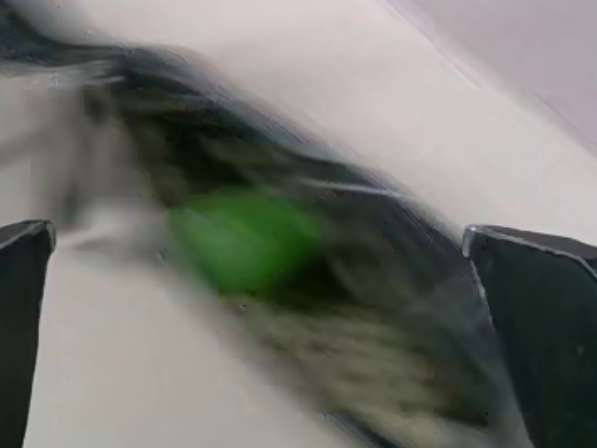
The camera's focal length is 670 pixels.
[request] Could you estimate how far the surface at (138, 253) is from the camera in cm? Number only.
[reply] 24.4
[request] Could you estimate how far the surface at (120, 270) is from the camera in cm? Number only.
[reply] 23.8
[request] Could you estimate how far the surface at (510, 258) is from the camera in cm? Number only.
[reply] 9.7
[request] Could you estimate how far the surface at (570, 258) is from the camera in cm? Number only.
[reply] 8.3
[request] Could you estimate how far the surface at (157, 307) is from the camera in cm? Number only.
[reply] 23.3
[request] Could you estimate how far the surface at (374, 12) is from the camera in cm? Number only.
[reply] 37.0
